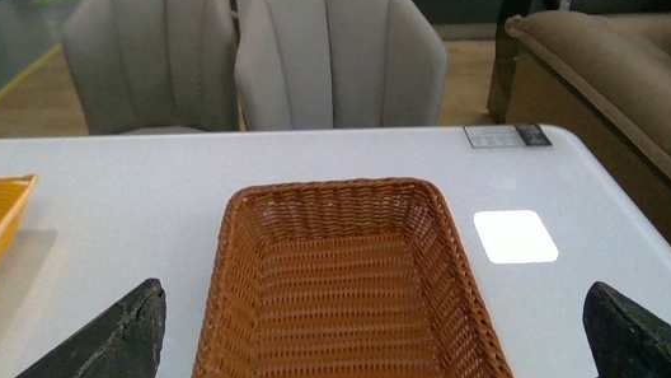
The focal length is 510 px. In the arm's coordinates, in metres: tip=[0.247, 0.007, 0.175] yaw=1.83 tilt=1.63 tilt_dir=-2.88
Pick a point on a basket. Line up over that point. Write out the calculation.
Basket: pixel (352, 316)
Going straight down, the gripper lands: below the picture
Error right in the picture ≈ 0.000 m
Error up in the picture ≈ 0.317 m
Picture right, in the arm's axes = (cos(yaw), sin(yaw)) = (cos(1.83), sin(1.83)) = (-0.256, 0.967)
Picture up, in the arm's axes = (-sin(yaw), cos(yaw)) = (-0.967, -0.256)
Move = error right × picture right + error up × picture up = 0.000 × (-0.256, 0.967) + 0.317 × (-0.967, -0.256) = (-0.307, -0.081) m
Goal = tip + move = (0.247, 0.007) + (-0.307, -0.081) = (-0.060, -0.074) m
Length of the move = √((-0.307)² + (-0.081)²) = 0.318 m
Lined up before the move (within 0.02 m)? 0.318 ≥ 0.02, so no
